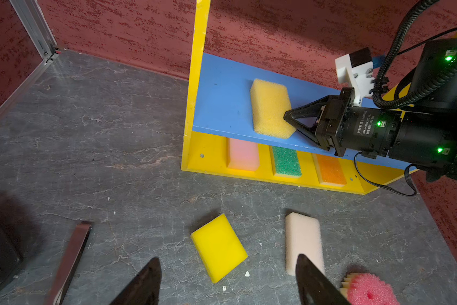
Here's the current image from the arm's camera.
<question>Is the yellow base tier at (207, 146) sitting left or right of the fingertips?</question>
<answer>left</answer>
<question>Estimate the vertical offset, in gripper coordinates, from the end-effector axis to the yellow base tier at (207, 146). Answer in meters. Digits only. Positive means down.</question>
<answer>0.081</answer>
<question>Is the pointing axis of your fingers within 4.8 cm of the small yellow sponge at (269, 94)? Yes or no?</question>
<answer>No.</answer>
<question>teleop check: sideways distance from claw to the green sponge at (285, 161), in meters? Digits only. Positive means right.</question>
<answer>0.148</answer>
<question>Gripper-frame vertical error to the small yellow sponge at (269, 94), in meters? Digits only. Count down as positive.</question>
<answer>-0.039</answer>
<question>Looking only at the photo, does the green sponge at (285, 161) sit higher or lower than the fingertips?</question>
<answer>Higher.</answer>
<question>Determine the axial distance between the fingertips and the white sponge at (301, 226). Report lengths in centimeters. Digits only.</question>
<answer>22.7</answer>
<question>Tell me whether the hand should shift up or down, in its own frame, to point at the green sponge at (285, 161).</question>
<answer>down</answer>
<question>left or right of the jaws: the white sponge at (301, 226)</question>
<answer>right</answer>
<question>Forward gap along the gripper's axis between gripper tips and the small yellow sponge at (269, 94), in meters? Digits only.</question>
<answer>0.296</answer>
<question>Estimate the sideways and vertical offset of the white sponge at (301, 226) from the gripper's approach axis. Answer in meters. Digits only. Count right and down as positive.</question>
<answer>[0.159, 0.203]</answer>
